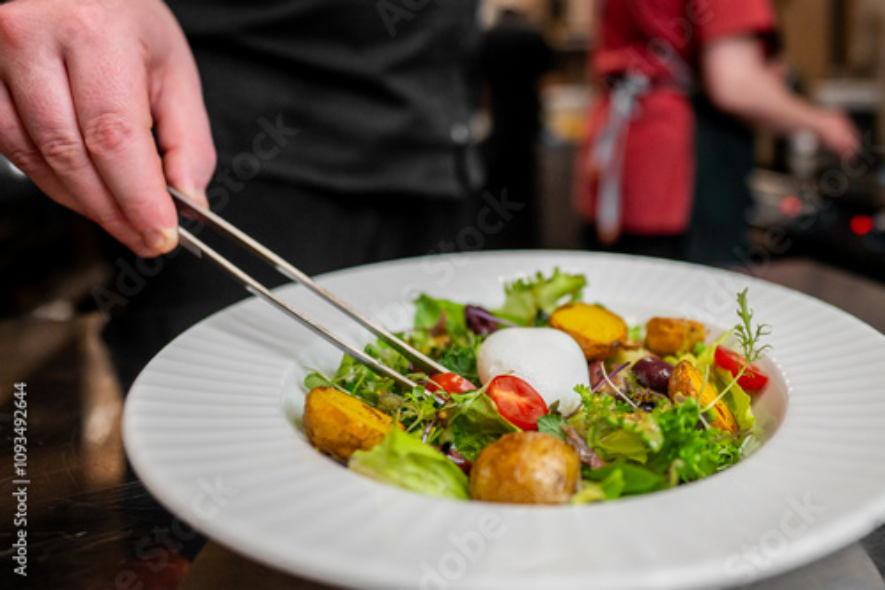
Does the metal tweezers measure wider than 30 millimetres across? (yes/no)
No
Which is farther from the spot the photo was taken from, the golden potato piece @ 526,470 or the salad?
The salad
Counting whichever dimension is longest, which is bigger, the salad or the white cheese ball @ 537,362?
The salad
Estimate the physical length of the golden potato piece @ 526,470 from the picture.
About 36 millimetres
